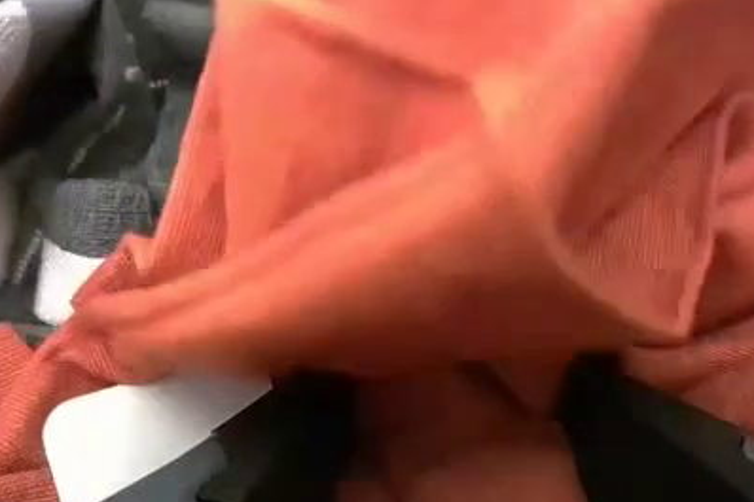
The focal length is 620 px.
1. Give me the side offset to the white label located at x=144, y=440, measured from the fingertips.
4.5 centimeters to the left
